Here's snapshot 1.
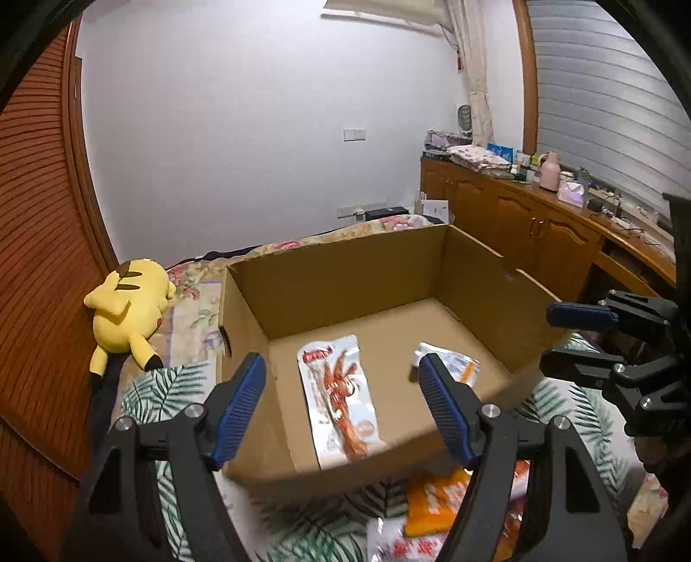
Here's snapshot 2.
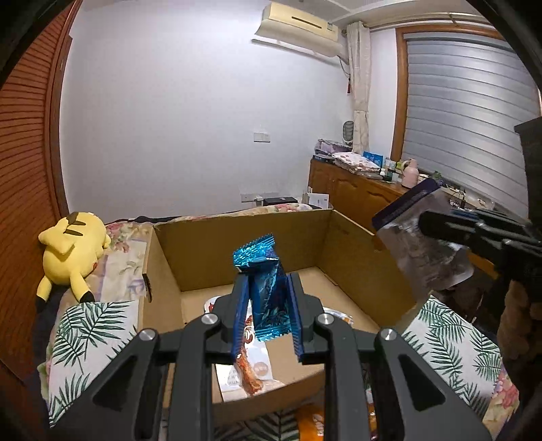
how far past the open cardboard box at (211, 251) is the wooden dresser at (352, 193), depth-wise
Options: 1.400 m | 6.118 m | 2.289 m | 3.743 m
1.400 m
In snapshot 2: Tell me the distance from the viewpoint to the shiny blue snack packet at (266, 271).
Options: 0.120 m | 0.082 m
0.120 m
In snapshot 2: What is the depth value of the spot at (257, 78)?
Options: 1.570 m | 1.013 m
1.570 m
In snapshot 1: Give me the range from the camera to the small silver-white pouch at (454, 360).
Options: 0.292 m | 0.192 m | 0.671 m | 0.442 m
0.292 m
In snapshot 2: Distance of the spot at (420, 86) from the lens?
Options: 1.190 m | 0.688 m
1.190 m
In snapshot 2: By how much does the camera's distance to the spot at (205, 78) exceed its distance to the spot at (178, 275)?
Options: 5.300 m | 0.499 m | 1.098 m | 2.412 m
1.098 m
